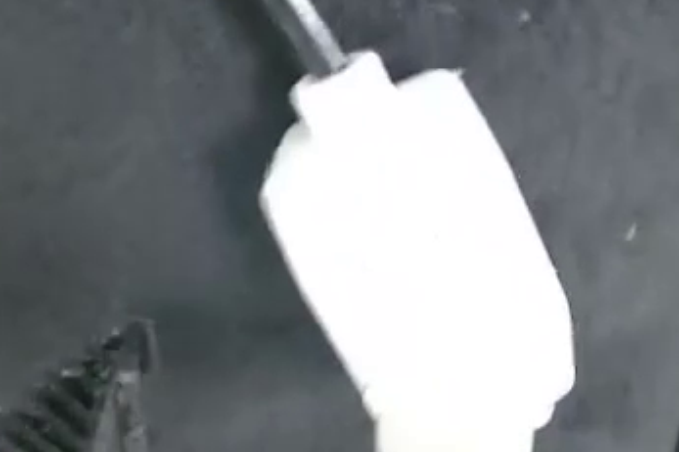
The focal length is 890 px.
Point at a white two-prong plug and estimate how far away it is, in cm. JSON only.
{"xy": [419, 243], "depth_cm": 12.5}
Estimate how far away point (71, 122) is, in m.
0.14
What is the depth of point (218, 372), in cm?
16.1
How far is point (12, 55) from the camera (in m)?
0.14
